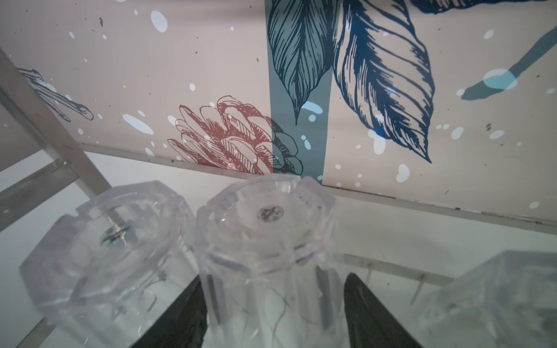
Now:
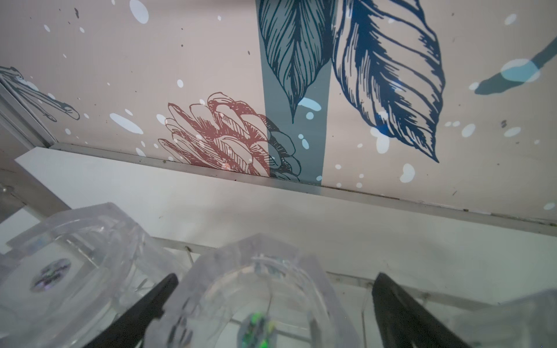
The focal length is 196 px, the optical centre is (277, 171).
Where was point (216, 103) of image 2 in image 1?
[225, 106]
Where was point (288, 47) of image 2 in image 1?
[293, 56]
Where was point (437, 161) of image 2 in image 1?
[430, 161]
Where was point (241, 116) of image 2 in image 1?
[248, 118]
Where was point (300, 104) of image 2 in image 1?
[303, 108]
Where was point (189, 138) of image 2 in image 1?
[197, 138]
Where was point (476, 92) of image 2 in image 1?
[462, 98]
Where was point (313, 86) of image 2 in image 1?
[315, 91]
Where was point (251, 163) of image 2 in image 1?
[255, 163]
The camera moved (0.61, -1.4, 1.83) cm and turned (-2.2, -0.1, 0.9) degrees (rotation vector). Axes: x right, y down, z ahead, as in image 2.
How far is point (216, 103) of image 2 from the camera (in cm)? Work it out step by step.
In image 1: (225, 106)
Lens distortion: small
Without the rotation = (225, 106) rotated by (2.2, 0.1, -0.9) degrees = (224, 98)
Shift in x = 224 − 216 = 8 px, too small to triangulate
Estimated depth ≈ 28.9 cm
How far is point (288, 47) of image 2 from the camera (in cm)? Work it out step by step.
In image 1: (293, 56)
Lens distortion: small, but non-square pixels can throw off triangulation
Estimated depth ≈ 22.1 cm
